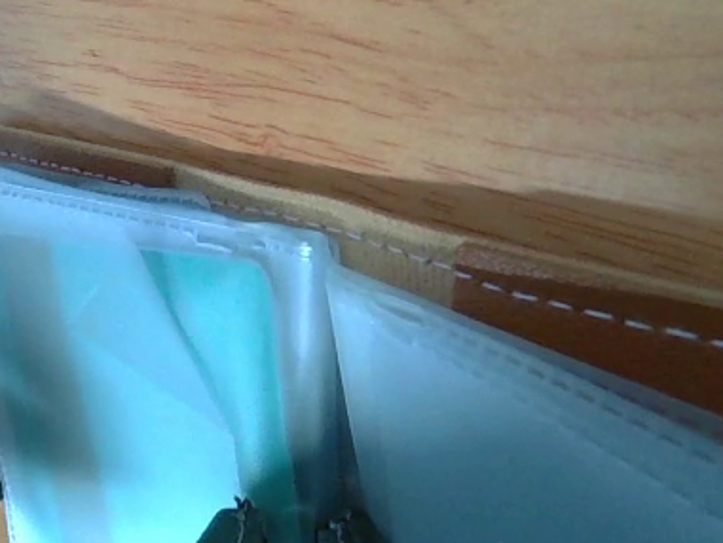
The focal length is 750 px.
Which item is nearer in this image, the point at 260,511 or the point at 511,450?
the point at 511,450

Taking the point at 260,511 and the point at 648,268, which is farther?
the point at 260,511

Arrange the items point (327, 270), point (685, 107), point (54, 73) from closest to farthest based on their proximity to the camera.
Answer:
point (685, 107), point (327, 270), point (54, 73)

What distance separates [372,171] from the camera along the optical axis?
0.08m

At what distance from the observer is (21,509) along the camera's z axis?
122 mm

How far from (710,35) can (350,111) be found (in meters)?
0.03

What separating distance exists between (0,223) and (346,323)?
5.5 centimetres

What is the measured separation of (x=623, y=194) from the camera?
0.06 metres

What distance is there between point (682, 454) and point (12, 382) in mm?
94

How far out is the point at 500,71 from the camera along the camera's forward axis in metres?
0.07

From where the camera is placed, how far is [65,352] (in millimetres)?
102

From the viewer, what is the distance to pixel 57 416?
0.11 metres

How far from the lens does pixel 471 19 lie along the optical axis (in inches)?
2.61

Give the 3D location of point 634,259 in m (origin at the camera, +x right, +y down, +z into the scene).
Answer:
(0.022, -0.001, 0.064)

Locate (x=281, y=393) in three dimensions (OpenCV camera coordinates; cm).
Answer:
(-0.9, 1.4, 8.4)

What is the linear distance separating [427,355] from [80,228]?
0.05 meters

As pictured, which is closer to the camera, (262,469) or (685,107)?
(685,107)

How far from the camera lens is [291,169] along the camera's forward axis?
85 millimetres

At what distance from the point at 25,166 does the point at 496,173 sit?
8.4 centimetres

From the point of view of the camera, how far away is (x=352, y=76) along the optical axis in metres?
0.08

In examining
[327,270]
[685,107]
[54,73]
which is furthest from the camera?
[54,73]

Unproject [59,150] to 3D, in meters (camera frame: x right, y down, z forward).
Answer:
(-0.047, -0.019, 0.112)
